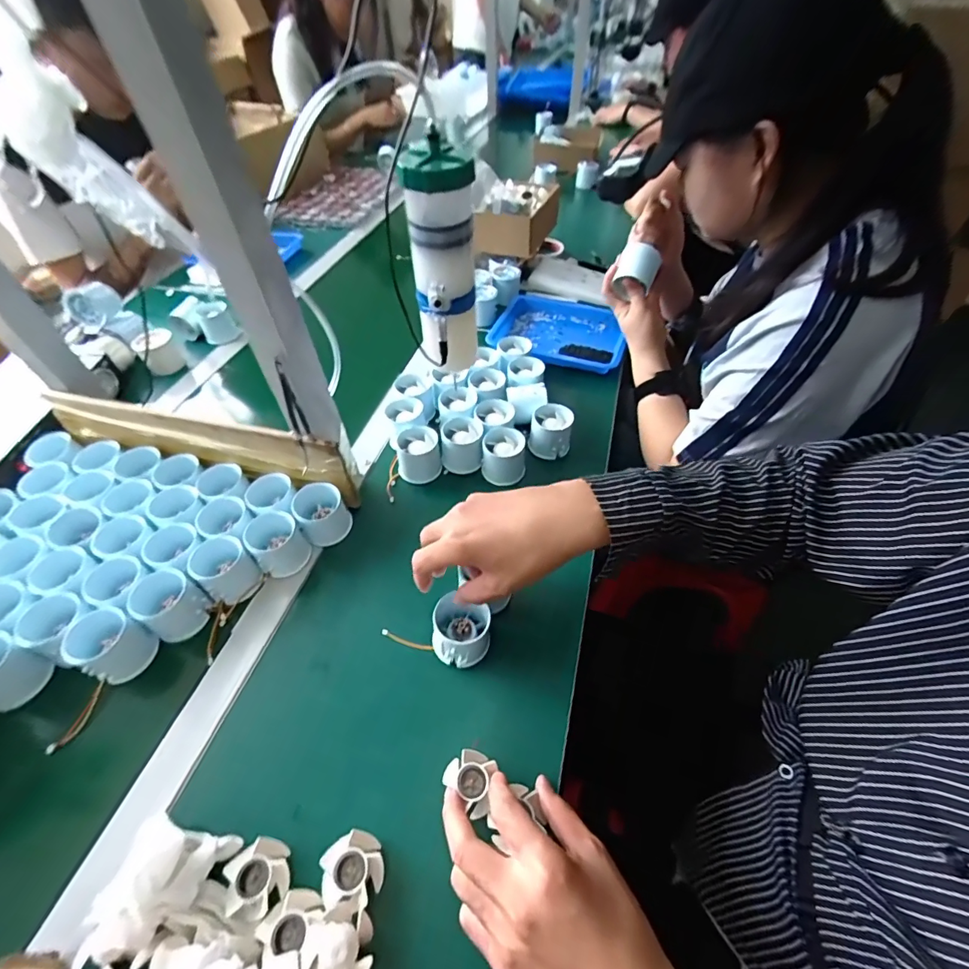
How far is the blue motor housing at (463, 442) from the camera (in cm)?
57.8
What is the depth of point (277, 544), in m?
0.467
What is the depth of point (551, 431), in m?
0.568
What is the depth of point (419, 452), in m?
0.545
